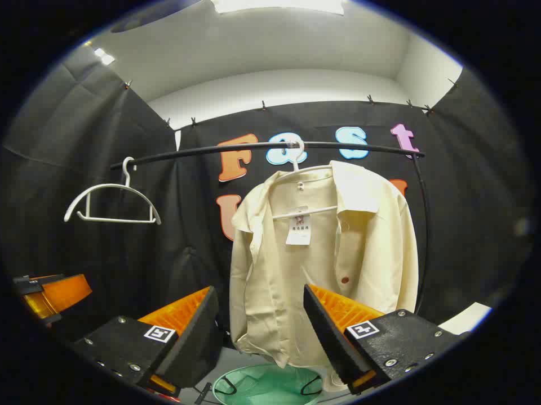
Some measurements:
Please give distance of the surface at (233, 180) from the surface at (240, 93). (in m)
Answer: 1.397 meters
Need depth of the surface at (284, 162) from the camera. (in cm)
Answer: 107.1 centimeters
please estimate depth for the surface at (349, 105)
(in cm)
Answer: 105.1 centimeters
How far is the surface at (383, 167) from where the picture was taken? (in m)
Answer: 0.967 meters
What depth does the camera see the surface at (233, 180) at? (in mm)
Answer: 1119 millimeters
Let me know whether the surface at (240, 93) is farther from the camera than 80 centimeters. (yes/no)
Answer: yes
